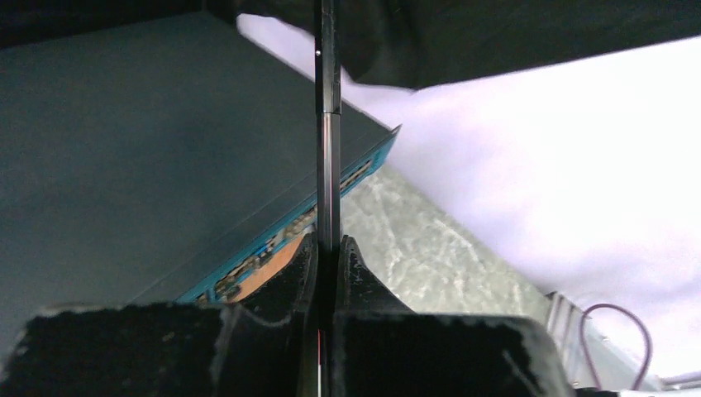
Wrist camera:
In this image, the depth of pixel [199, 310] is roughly 3.4 cm.
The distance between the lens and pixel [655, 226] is 60.4 cm.
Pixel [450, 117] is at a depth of 71.1 cm.
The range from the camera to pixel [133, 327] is 3.3 cm.
